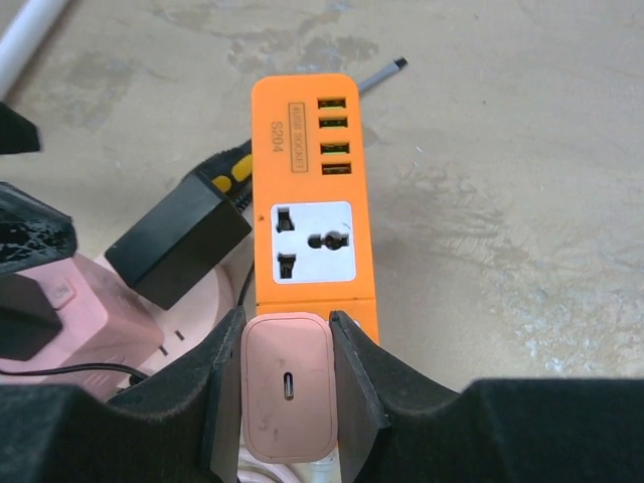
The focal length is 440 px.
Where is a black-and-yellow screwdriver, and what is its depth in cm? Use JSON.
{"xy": [225, 168], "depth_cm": 29.5}
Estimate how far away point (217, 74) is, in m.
0.367
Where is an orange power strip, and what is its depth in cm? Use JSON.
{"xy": [314, 279], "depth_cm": 17.6}
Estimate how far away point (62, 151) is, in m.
0.368
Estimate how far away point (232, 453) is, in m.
0.112
